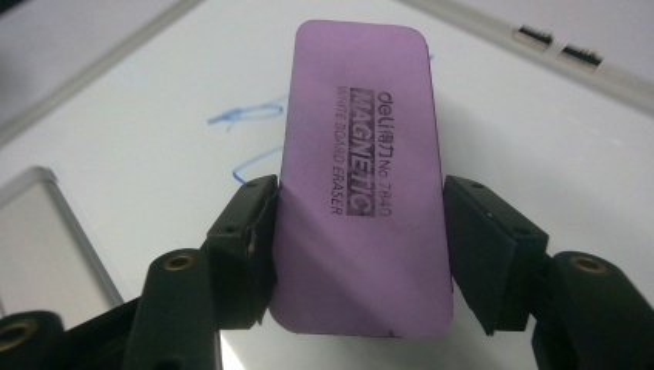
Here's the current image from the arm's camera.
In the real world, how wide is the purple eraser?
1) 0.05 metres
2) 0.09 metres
1
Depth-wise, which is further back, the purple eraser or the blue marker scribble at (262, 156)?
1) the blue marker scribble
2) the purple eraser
1
